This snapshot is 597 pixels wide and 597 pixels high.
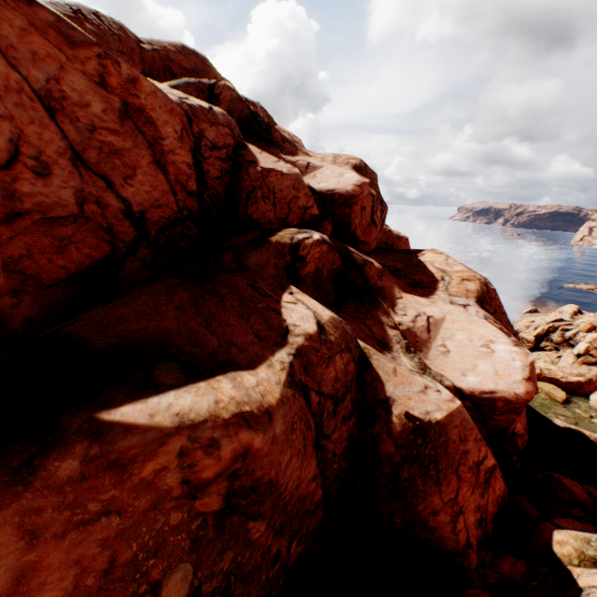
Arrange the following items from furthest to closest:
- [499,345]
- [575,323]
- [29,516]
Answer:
[575,323], [499,345], [29,516]

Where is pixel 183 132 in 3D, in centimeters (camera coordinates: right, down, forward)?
(-609, -875, 1577)

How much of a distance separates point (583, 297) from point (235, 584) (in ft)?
285

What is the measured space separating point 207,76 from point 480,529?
36484 mm

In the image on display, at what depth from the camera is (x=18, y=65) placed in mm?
9969

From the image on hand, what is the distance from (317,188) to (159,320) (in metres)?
16.0

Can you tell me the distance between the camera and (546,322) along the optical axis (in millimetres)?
41281

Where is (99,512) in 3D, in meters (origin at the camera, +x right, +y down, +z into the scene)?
(-3.28, 3.53, 4.92)

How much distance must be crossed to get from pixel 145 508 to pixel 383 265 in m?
18.5

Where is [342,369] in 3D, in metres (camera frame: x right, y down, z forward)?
(1.71, 2.75, 11.52)

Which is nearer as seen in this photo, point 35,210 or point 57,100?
point 35,210

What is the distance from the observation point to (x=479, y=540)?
42.3 ft

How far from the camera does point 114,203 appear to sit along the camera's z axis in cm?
1316

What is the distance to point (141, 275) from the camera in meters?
14.1

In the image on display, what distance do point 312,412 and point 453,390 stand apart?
27.1 feet

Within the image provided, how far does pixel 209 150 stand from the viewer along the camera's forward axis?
56.8ft

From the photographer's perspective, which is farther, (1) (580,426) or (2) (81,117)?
(1) (580,426)

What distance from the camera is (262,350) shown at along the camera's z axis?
9766mm

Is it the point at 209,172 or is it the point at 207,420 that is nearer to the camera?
the point at 207,420

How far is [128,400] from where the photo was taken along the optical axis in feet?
19.0

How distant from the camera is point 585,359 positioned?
108ft

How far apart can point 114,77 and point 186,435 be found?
1513cm

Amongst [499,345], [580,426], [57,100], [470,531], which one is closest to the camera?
[57,100]
